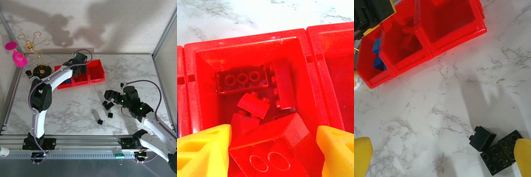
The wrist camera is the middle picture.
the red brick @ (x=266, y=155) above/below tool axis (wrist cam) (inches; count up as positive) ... -0.3
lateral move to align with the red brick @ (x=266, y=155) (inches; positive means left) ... 0.2
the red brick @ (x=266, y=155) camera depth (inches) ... 3.6
